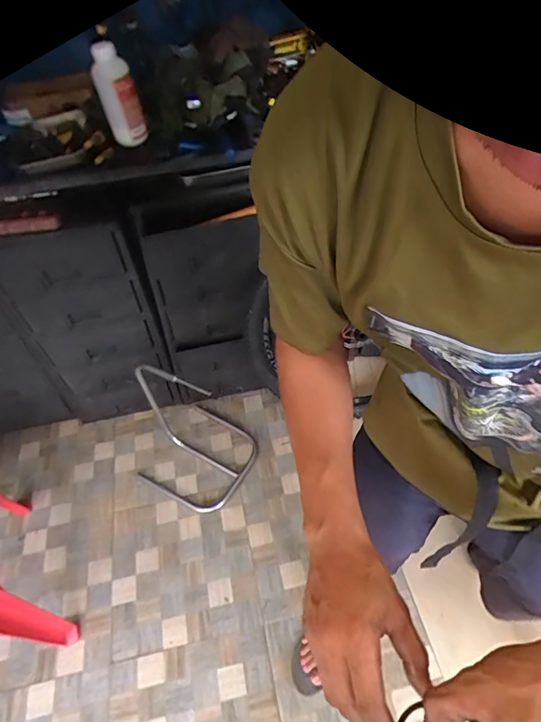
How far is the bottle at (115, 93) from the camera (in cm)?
91.0
